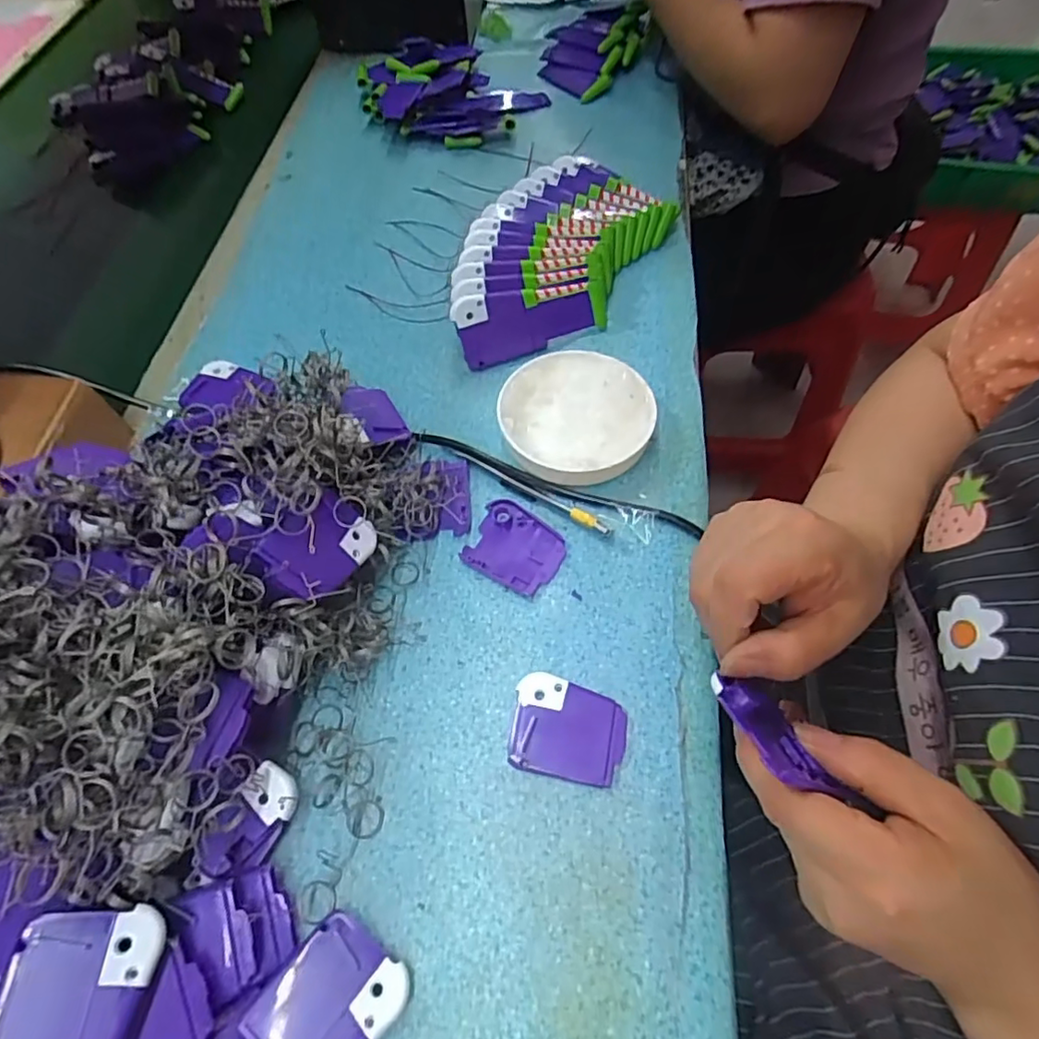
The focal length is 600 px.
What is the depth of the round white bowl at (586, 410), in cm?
41.8
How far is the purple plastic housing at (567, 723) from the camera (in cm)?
33.0
